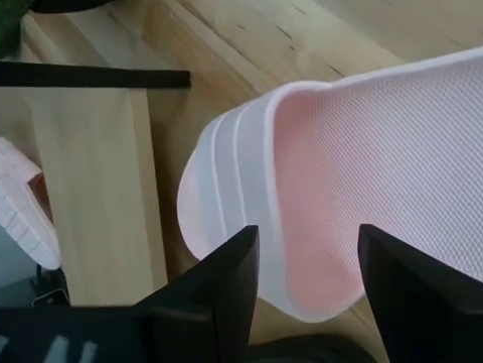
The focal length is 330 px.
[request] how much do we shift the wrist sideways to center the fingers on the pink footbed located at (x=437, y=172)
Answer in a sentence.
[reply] It's 0.056 meters right.
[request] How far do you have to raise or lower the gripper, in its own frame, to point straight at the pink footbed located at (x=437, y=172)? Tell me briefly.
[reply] Should be 0.011 meters up.
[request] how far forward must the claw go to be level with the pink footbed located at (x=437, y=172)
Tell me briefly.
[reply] Still 0.036 meters.
